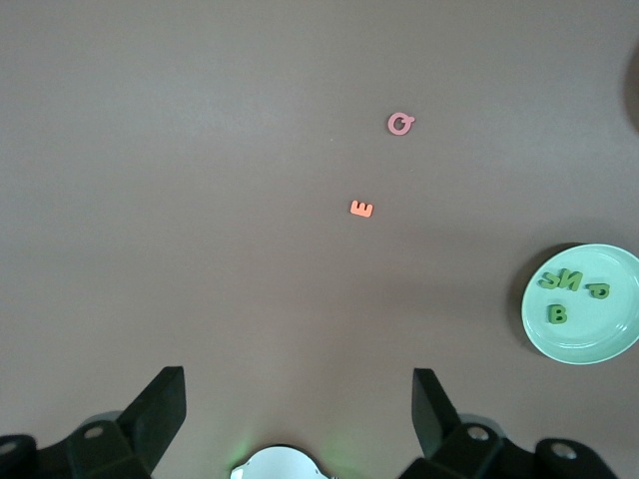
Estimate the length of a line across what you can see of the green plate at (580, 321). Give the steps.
Physical size ≈ 19.3 cm
Edges: (580, 245), (580, 363)
Apparent size = 363 − 245 = 118 px
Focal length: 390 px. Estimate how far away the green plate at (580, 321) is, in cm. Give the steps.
Distance from the camera = focal length × physical size / apparent size = 390 × 19.3 / 118 = 63.8 cm
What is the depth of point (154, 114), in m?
0.598
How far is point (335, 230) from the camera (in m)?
0.620
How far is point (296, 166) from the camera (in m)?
0.603
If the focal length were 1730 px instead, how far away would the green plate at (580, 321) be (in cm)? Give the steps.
Distance from the camera = focal length × physical size / apparent size = 1730 × 19.3 / 118 = 283.0 cm
